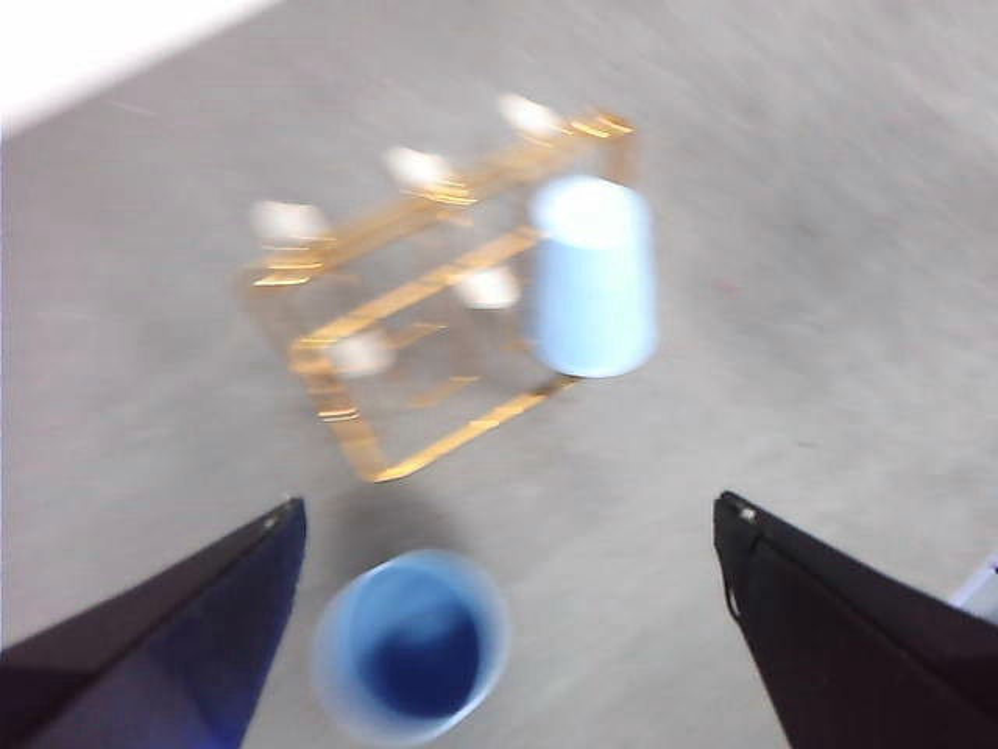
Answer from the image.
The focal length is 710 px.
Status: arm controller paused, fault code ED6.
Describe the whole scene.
A golden-brown frame with white-tipped pegs sits on a grey surface, with a pale blue cup upside down at its right side. A second blue cup stands with its open end up near the bottom of the view. Two dark gripper fingers reach in from the lower left and lower right, and the image is smeared by motion.
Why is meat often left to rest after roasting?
Resting lets the juices settle so that less runs out when the meat is cut.
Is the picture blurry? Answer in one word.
Yes
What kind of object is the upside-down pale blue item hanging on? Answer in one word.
Rack
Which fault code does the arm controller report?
The arm controller reports fault code ED6.
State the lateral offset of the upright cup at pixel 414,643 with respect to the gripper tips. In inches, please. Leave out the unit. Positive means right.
-2.2
